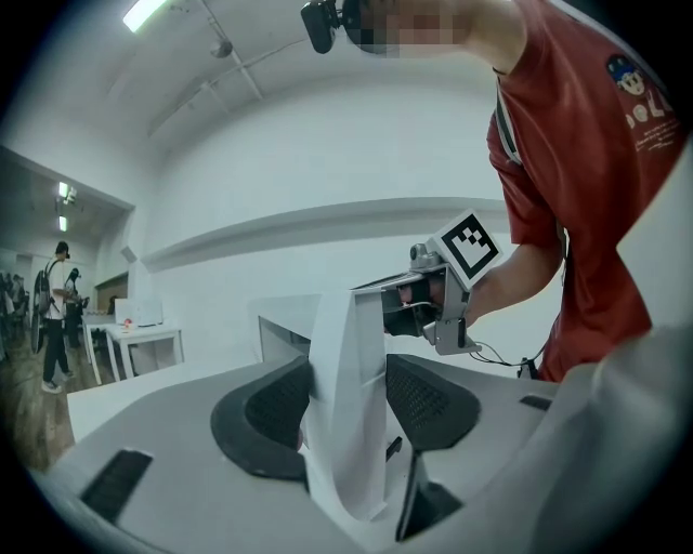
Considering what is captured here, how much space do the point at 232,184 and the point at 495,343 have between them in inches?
79.56

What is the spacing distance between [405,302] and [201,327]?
61.40 inches

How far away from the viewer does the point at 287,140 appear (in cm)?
92.6

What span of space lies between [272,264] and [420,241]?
3.057ft

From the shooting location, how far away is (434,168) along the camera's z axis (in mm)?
785

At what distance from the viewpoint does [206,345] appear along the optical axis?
3.322 ft

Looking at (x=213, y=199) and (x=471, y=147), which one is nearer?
(x=471, y=147)

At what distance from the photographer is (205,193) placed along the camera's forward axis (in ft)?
3.189

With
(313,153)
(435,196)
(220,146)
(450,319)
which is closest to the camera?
(450,319)

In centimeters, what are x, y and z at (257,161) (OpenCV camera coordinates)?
(-64.6, -81.0, 93.4)

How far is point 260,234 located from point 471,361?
62.12 inches

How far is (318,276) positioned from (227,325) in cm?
78.0

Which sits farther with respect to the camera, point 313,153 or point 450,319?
point 313,153

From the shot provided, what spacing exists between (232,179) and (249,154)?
23.6 cm

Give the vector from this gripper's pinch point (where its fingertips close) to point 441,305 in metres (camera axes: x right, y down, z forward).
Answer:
(0.092, -0.021, 0.051)

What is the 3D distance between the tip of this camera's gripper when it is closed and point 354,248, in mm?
869

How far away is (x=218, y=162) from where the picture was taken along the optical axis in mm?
997

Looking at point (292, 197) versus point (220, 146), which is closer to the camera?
point (292, 197)

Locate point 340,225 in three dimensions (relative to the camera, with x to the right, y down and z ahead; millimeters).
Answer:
(-48, -307, 975)

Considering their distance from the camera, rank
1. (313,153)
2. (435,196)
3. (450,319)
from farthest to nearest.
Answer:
1. (313,153)
2. (435,196)
3. (450,319)

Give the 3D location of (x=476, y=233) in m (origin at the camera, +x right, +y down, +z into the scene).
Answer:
(0.135, -0.045, 0.143)

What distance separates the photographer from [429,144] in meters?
0.806

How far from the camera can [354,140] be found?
33.94 inches

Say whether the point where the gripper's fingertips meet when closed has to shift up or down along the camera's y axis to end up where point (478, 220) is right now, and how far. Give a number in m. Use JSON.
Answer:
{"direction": "up", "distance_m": 0.113}

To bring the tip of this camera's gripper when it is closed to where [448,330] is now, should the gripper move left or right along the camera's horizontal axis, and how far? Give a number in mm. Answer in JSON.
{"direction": "right", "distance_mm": 107}

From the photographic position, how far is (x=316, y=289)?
0.950 metres

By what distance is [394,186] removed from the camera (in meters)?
0.796
